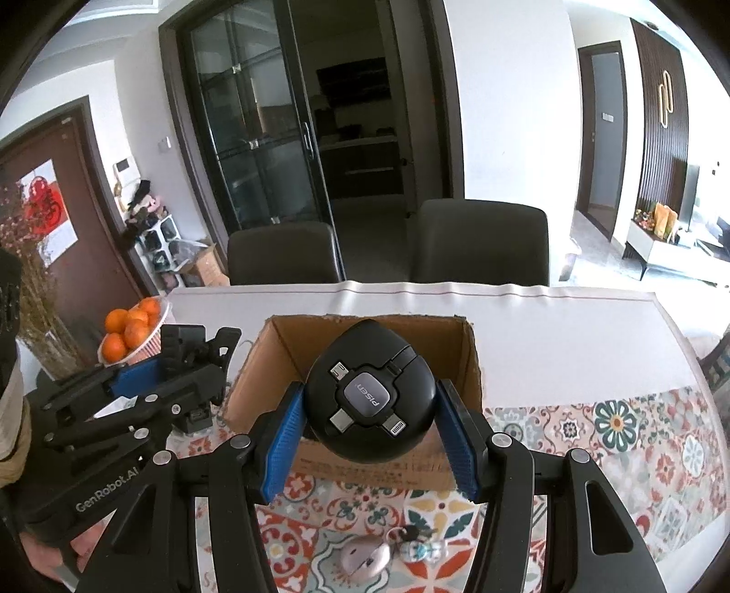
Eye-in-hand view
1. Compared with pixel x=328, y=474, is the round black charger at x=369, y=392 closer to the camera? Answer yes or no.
Yes
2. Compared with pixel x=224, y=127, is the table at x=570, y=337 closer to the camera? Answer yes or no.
Yes
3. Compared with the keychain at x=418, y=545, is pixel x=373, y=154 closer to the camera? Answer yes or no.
No
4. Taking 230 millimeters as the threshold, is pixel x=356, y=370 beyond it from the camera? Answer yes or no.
No
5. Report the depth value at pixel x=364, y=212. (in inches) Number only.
115.2
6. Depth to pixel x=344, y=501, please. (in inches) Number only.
11.2
